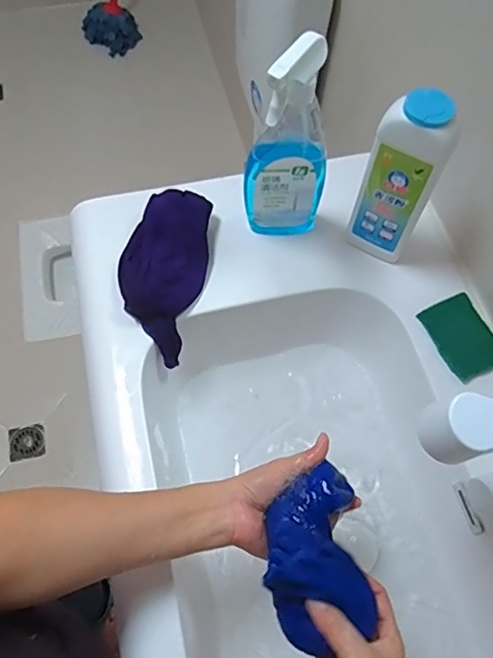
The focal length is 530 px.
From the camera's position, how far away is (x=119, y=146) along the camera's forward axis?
2.158 meters

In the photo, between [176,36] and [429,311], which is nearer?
[429,311]

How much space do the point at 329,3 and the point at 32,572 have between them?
883mm

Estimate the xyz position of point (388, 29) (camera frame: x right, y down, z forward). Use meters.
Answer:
(0.236, -0.498, 0.873)

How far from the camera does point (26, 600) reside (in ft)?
1.292

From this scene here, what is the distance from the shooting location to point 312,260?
2.236 feet

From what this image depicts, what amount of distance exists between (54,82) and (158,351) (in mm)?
1831

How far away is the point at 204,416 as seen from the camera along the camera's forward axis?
69.5cm

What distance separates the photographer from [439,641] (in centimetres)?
59.0

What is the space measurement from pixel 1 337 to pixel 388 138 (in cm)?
129.7

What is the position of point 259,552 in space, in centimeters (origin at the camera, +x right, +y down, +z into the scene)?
(1.2, 20.3, 47.8)

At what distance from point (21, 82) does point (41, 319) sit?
1.075 meters

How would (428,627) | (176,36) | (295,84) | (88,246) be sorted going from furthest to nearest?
(176,36) > (88,246) > (428,627) > (295,84)

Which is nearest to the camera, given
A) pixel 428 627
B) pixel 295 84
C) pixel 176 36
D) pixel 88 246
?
pixel 295 84

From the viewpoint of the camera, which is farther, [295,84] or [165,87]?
[165,87]

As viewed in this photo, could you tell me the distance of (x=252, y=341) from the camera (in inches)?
28.77

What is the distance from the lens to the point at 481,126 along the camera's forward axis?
31.77 inches

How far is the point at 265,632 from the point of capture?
0.590 m

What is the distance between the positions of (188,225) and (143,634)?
0.449m

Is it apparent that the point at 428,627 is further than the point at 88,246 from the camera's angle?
No

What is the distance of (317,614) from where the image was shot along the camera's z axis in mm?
415

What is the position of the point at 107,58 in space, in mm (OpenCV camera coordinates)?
(-542, -1055, 2047)

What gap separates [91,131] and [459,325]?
6.261 feet
